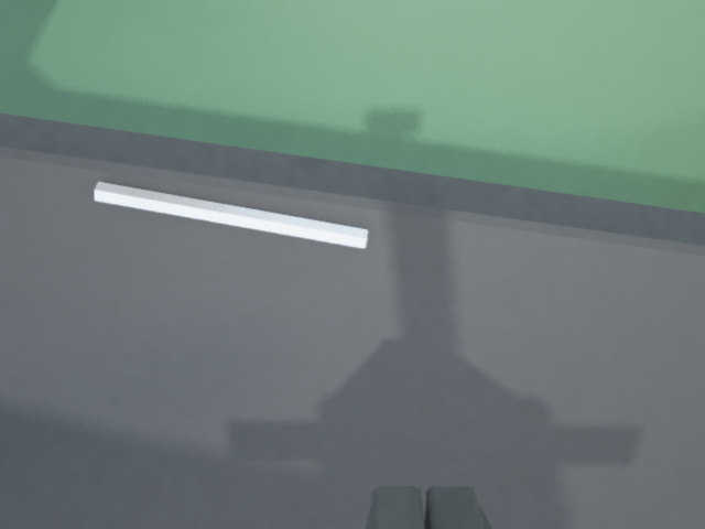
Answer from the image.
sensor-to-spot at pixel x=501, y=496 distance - 19.4 centimeters
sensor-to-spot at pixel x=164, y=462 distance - 19.5 centimeters
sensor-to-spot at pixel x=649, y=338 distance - 16.4 centimeters
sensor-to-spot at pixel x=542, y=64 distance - 87.8 centimeters
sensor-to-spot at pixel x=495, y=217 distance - 15.2 centimeters
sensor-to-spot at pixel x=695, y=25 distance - 84.5 centimeters
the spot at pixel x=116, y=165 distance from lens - 15.0 centimeters
